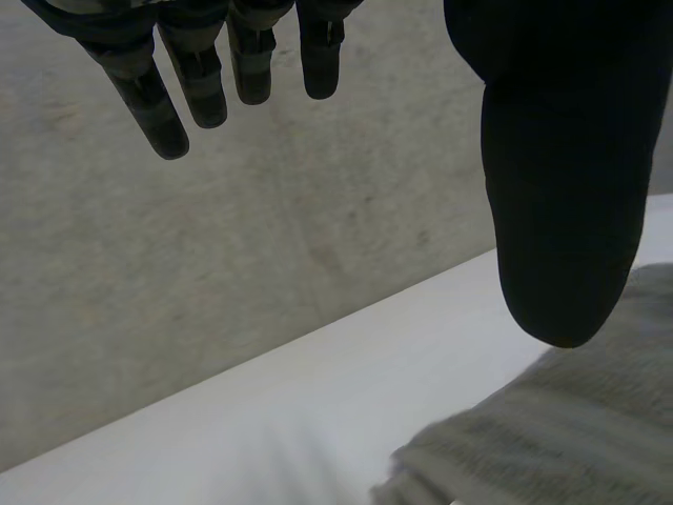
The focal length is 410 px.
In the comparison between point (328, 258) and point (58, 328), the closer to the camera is point (58, 328).
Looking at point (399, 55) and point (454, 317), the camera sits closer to point (454, 317).
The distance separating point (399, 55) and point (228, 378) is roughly 0.588 metres.
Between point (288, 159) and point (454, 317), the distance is 0.340 metres.
